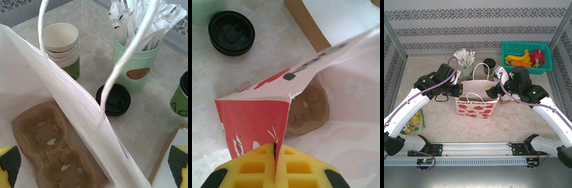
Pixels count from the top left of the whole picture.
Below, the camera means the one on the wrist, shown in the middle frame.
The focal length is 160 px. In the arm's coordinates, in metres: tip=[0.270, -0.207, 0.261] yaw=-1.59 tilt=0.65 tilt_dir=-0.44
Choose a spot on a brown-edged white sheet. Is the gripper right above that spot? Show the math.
Brown-edged white sheet: at (337, 19)
Spot straight below the gripper: (240, 126)
Offset right in the image ≈ 0.207 m
Offset up in the image ≈ 0.249 m
Image right, in the arm's axes = (cos(yaw), sin(yaw)) = (cos(-1.59), sin(-1.59)) = (-0.019, -1.000)
Image up, in the arm's axes = (-sin(yaw), cos(yaw)) = (1.000, -0.019)
Move = offset right × image right + offset up × image up = 0.207 × (-0.019, -1.000) + 0.249 × (1.000, -0.019) = (0.245, -0.212) m
New position = tip + move = (0.270, -0.207) + (0.245, -0.212) = (0.515, -0.419) m
Distance to move = √(0.245² + (-0.212)²) = 0.324 m
Lined up (within 0.02 m)? 0.324 ≥ 0.02, so no
